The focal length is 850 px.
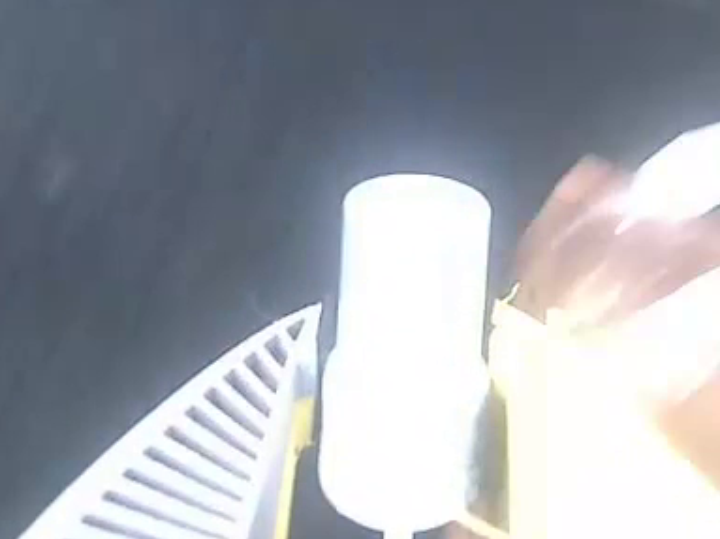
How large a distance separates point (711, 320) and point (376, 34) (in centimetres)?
23.5

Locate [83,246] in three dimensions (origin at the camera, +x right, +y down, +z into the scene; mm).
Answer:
(-121, -10, 391)

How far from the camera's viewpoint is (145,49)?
44.5 centimetres

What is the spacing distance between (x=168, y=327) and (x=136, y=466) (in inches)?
11.27

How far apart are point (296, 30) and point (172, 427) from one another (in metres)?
0.389

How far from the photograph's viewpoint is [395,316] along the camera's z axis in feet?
0.400

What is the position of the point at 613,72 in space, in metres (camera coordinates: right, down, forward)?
(0.148, -0.115, 0.485)

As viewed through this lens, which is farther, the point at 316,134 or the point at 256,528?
the point at 316,134

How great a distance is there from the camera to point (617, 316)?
15.99 inches

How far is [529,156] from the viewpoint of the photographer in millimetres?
449

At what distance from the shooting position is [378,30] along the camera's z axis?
474mm

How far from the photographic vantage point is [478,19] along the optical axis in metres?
0.490

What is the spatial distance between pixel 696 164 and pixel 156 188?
28.7 centimetres

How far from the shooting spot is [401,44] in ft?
1.550

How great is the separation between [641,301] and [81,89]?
0.961 feet

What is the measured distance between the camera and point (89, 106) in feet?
1.392

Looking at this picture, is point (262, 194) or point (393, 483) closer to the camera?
point (393, 483)

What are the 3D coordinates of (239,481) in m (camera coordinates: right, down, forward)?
(-0.013, 0.023, 0.098)

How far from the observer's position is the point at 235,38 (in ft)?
1.498

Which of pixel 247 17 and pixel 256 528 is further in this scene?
pixel 247 17
